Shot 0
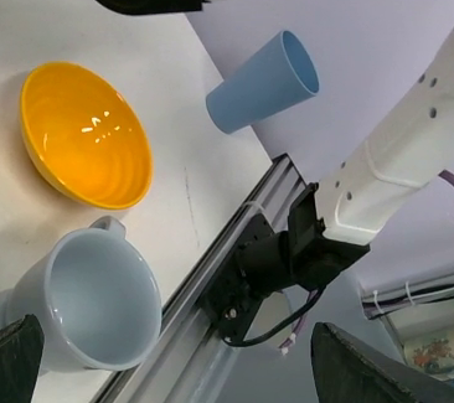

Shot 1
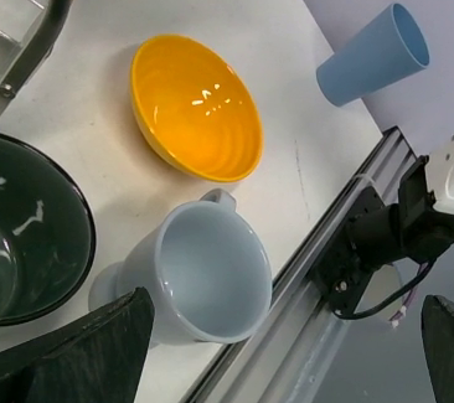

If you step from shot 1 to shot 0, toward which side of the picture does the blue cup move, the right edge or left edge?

Left edge

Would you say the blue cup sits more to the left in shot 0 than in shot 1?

Yes

